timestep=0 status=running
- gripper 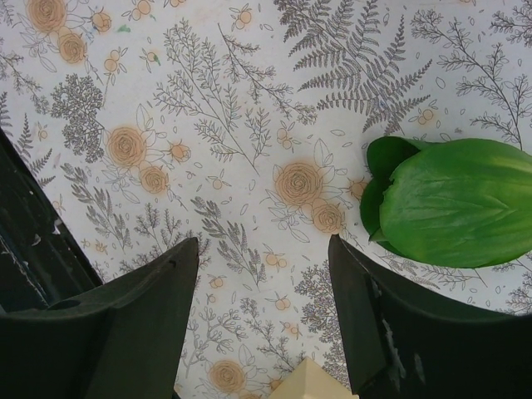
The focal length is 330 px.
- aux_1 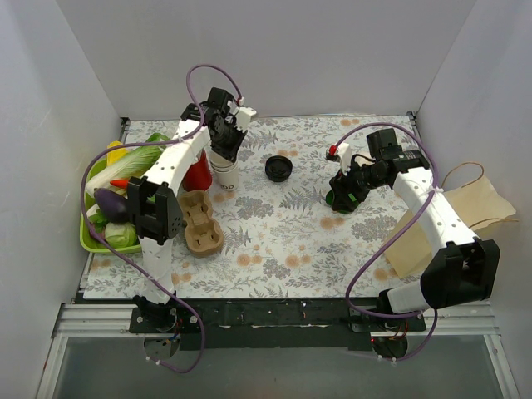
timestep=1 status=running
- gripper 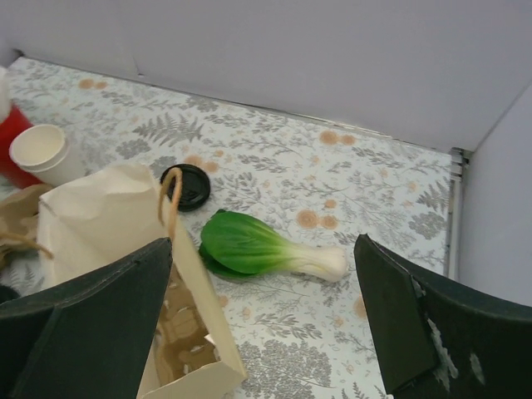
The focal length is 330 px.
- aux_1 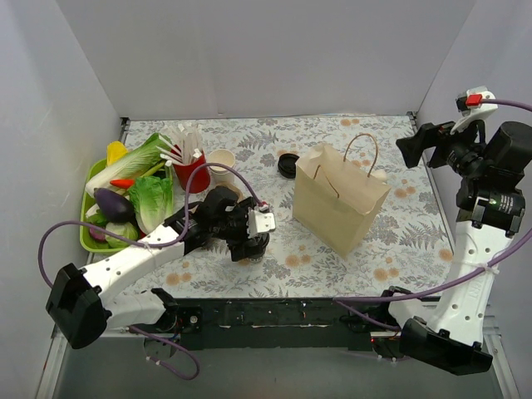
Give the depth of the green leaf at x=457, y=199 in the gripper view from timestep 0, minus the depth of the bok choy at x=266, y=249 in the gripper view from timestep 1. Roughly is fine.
-11 inches
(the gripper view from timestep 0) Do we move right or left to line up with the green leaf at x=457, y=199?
Right
